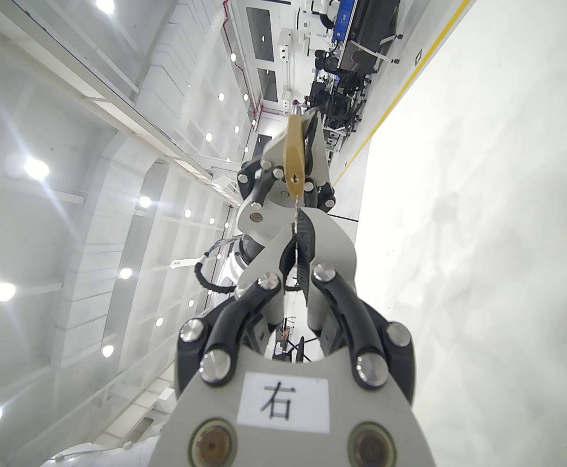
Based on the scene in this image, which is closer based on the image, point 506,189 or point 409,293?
point 506,189

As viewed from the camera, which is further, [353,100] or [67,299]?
[353,100]

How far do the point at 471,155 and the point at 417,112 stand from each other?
0.632 feet

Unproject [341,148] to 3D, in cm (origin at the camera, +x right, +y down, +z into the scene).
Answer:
(144.5, -189.1, 545.2)

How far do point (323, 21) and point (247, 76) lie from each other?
3459 millimetres

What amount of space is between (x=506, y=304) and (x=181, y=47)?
5063mm

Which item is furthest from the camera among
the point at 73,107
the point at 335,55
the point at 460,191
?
the point at 335,55

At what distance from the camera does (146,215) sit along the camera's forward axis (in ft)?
12.626

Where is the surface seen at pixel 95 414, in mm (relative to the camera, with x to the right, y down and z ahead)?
(-3311, 3366, 3172)

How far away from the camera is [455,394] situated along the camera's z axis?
0.620ft

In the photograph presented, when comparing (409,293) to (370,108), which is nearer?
(409,293)

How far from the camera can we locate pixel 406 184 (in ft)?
1.234

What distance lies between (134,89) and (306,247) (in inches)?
165.07

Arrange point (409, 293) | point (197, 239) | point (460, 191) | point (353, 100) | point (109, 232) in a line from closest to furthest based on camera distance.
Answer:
1. point (460, 191)
2. point (409, 293)
3. point (109, 232)
4. point (353, 100)
5. point (197, 239)

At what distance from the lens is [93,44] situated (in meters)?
2.318

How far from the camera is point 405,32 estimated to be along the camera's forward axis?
2.577m

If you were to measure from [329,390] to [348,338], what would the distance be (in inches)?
0.69

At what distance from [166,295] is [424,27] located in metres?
6.218

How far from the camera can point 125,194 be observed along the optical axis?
3.272 metres

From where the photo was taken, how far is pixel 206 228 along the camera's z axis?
19.317ft

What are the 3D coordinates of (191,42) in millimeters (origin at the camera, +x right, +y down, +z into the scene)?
(-1764, -3352, 3737)

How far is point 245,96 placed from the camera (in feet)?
20.031

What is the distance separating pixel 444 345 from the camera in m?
0.220
